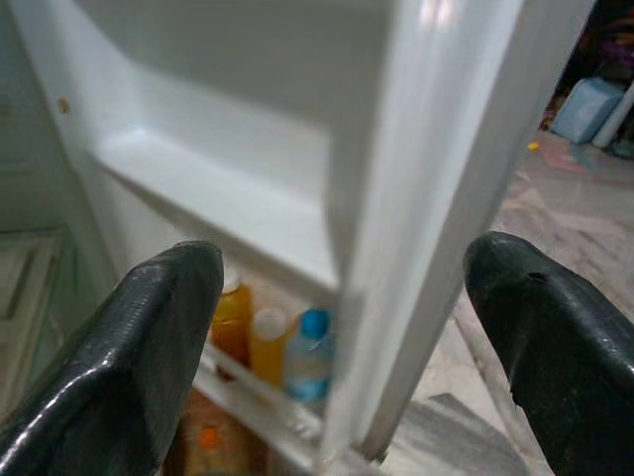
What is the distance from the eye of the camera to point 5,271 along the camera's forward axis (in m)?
0.468

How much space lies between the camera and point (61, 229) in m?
0.524

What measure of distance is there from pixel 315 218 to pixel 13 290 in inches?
14.30

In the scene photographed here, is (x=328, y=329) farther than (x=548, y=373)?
Yes

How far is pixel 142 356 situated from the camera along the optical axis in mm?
60

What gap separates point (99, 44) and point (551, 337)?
0.455 m

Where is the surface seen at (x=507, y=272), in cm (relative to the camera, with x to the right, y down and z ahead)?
(3.9, 0.7, 8.4)

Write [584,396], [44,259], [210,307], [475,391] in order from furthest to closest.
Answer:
[475,391]
[44,259]
[210,307]
[584,396]

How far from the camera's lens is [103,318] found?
2.53 inches

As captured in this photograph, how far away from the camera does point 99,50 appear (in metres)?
0.388

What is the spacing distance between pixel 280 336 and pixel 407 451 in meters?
0.582

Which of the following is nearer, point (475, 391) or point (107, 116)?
point (107, 116)

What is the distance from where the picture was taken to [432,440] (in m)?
0.870

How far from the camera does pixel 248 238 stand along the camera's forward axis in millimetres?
348

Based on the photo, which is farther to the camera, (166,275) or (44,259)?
(44,259)

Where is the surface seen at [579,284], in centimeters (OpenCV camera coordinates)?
(4.6, 0.8, 7.1)

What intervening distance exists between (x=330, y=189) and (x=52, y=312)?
1.219ft

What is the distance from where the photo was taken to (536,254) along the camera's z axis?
0.086 metres

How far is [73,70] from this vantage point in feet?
1.254

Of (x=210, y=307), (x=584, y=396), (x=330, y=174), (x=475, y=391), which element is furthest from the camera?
(x=475, y=391)

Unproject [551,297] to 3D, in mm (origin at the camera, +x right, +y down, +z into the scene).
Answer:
(40, 11, 70)

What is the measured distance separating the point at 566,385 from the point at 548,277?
1.9cm
